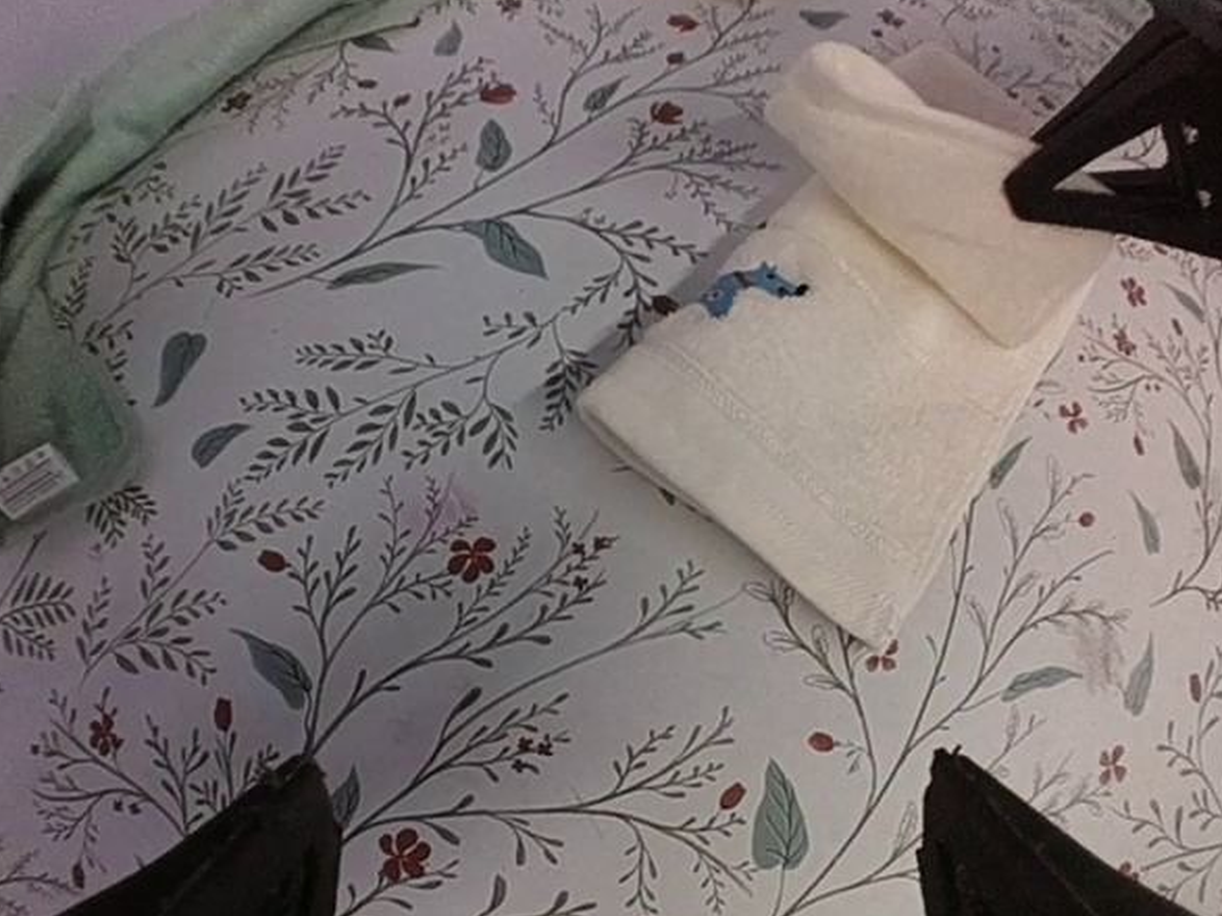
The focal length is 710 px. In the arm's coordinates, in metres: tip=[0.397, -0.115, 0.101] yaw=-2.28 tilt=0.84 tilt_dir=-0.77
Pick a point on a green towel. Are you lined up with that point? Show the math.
Green towel: pixel (30, 402)
Where the gripper would land, going straight down: (604, 766)
Error right in the image ~ -0.210 m
Error up in the image ~ 0.099 m
Image right, in the arm's axes = (cos(yaw), sin(yaw)) = (cos(-2.28), sin(-2.28)) = (-0.651, -0.759)
Image up, in the arm's axes = (-sin(yaw), cos(yaw)) = (0.759, -0.651)
Move = error right * image right + error up * image up = -0.210 * (-0.651, -0.759) + 0.099 * (0.759, -0.651) = (0.212, 0.095) m
New position = tip + move = (0.397, -0.115) + (0.212, 0.095) = (0.609, -0.020) m
Distance to move = sqrt(0.212**2 + 0.095**2) = 0.232 m
Lined up (within 0.02 m)? 0.232 >= 0.02, so no
